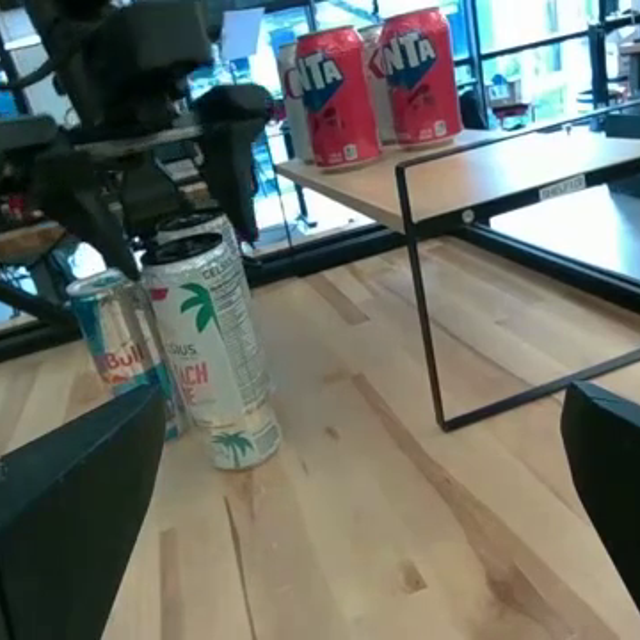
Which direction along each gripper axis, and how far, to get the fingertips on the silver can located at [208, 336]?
3.0 in left, 3.2 in down, 9.1 in forward

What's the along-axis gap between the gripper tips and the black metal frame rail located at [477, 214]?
9.2 in

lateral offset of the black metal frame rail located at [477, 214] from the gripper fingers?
3.3 in right

